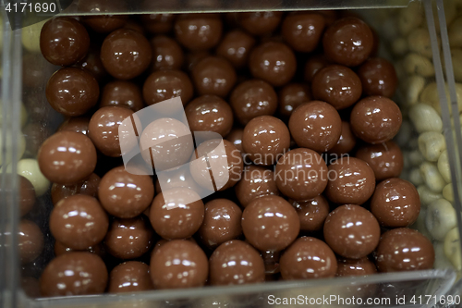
- farther of the round chocolate ball at (74,275) and pixel (95,35): pixel (95,35)
- the white candy at (440,218) depth estimate: 20.0 centimeters
- depth of pixel (198,68): 21.7 centimeters
